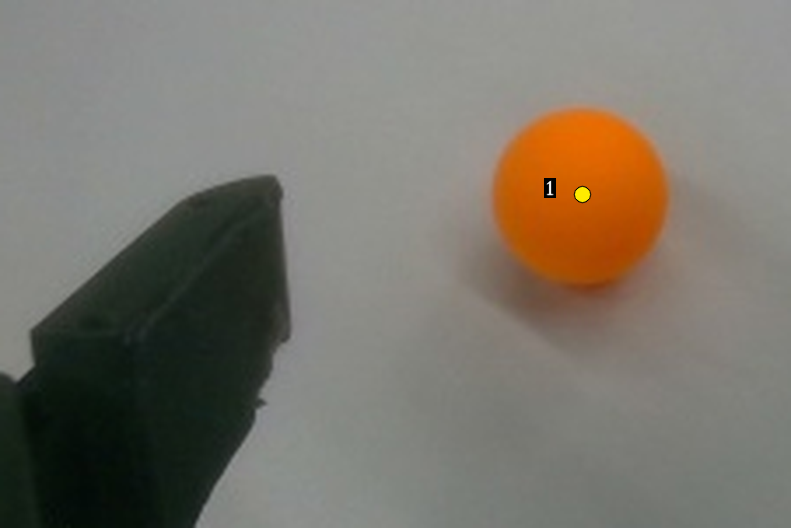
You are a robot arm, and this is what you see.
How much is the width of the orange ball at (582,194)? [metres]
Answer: Approximately 0.038 meters
